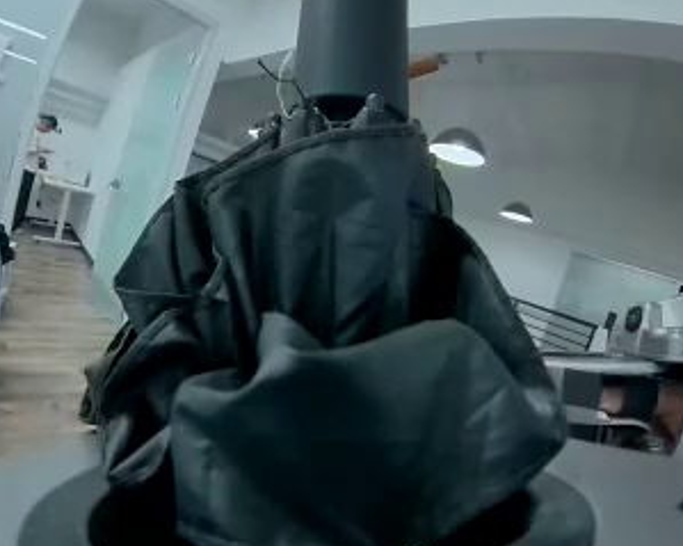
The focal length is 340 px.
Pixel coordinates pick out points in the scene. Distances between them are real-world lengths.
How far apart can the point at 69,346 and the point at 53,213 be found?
10.394ft

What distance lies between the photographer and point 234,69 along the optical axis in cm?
233.3

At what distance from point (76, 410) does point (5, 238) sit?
89.8 cm

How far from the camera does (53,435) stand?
3.828ft

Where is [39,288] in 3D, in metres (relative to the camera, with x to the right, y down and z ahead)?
(-2.534, 0.183, 2.303)

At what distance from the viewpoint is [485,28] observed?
115.4cm

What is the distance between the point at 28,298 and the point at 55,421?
4.872 feet

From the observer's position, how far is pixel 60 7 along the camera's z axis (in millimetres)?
1298

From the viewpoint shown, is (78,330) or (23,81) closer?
(23,81)

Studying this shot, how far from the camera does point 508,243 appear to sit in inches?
241.08

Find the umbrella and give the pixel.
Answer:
[332, 371]

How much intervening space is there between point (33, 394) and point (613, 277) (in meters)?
7.310

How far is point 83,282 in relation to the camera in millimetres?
2809

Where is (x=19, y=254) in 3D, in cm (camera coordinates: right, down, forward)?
(-329.6, -12.8, 268.7)

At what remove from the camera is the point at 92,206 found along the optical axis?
3546 millimetres

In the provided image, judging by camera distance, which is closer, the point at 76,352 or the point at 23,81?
the point at 23,81

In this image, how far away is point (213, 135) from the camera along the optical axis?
5.163m
